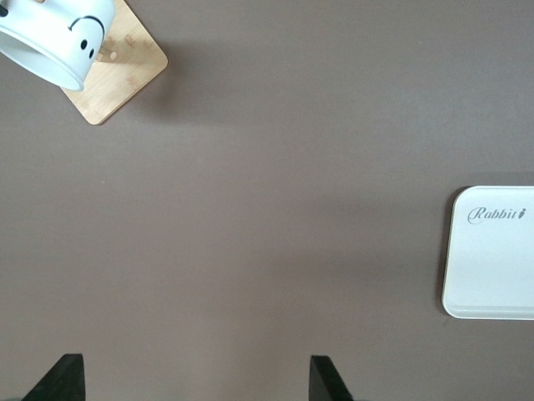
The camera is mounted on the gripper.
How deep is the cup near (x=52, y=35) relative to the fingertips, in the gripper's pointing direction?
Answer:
Around 0.173 metres forward.
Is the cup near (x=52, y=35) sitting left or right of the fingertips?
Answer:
I'm going with left.
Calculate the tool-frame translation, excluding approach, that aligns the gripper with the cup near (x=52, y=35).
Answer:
Shift 0.132 metres left and 0.213 metres up.
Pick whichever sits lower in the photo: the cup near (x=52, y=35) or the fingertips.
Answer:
The fingertips are lower in the photo.
